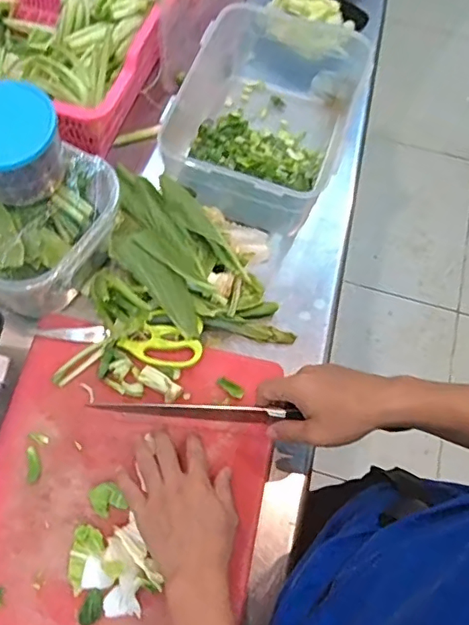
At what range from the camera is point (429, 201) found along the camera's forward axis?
1.81 meters

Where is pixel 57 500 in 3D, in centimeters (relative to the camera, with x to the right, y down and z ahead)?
(-19.0, 20.2, 53.2)

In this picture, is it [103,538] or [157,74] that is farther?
[157,74]

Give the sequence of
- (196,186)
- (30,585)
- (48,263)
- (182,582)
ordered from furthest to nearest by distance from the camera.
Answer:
(196,186) > (48,263) > (30,585) > (182,582)

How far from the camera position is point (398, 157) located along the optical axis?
6.071ft

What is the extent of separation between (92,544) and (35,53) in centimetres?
63.3

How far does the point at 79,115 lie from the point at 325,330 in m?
0.41

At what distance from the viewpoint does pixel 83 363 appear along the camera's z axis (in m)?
0.60

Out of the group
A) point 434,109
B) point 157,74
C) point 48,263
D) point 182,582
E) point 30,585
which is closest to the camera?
point 182,582

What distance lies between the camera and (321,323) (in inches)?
26.58

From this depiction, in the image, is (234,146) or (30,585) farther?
(234,146)

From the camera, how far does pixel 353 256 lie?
1.69 m

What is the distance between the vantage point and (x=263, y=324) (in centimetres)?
66.6

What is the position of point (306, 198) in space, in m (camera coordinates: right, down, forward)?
(0.081, -0.132, 0.646)

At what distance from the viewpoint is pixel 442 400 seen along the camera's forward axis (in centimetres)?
46.0

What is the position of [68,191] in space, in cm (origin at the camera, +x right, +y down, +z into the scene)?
(-20.3, -14.5, 63.2)

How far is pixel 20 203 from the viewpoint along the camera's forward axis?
0.60 meters

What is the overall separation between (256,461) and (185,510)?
0.396 feet

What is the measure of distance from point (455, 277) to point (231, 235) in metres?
1.23

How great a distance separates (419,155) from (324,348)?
4.654 ft

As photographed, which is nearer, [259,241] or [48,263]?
[48,263]

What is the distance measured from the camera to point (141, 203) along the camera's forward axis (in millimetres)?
644

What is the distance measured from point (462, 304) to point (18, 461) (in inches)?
57.48
